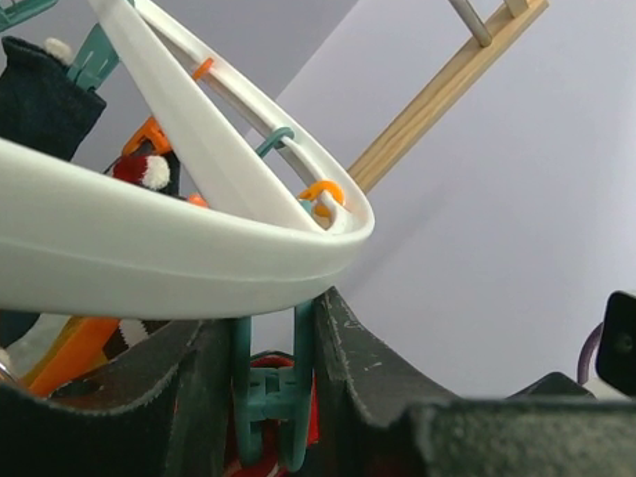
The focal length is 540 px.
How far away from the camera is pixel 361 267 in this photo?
2.703ft

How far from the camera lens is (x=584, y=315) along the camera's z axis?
708 millimetres

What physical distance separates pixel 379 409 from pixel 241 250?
0.139 feet

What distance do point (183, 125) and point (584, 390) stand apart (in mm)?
181

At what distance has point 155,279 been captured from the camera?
8.7 centimetres

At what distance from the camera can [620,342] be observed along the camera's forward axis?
23.1 centimetres

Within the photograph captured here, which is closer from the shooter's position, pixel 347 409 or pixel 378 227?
pixel 347 409

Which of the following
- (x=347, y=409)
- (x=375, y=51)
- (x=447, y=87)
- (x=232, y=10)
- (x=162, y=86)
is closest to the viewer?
(x=347, y=409)

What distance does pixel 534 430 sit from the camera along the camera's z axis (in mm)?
33

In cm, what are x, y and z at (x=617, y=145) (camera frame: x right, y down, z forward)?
(37.4, -11.6, 68.4)

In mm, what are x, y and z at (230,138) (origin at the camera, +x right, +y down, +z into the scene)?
(-23, -26, 142)

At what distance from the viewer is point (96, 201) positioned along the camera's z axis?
0.075m

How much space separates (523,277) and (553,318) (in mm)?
65

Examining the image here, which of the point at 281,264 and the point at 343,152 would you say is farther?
the point at 343,152

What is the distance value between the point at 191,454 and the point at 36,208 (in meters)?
0.043

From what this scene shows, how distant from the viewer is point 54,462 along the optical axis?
43 millimetres

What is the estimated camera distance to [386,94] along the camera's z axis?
0.795 metres

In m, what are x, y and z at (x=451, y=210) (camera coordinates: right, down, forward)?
(0.187, -0.039, 0.768)

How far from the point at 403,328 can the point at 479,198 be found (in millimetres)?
217

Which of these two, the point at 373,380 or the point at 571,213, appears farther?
the point at 571,213

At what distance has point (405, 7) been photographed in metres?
0.775

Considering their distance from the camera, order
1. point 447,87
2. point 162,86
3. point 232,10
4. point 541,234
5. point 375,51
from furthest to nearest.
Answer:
point 375,51, point 541,234, point 232,10, point 447,87, point 162,86

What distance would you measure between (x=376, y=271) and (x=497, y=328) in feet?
0.607
